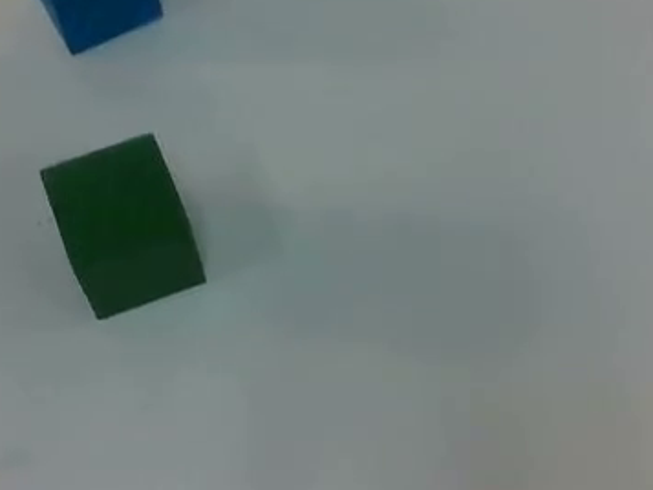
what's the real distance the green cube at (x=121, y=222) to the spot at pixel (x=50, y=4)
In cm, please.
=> About 13.7 cm.
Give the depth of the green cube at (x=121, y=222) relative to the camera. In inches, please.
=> About 16.9 in.
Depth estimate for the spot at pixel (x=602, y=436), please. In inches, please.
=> About 17.0 in.
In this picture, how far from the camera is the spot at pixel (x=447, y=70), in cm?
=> About 52.0 cm.
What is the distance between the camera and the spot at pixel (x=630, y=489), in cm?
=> About 42.2 cm.
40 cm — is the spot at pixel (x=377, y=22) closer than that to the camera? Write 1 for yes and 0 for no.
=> 0
